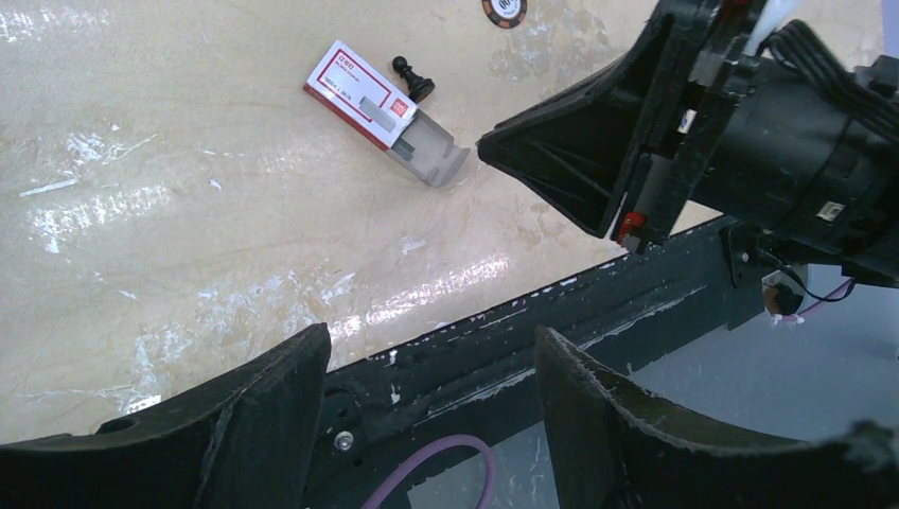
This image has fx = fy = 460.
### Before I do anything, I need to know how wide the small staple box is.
0.041 m

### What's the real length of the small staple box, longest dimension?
0.118 m

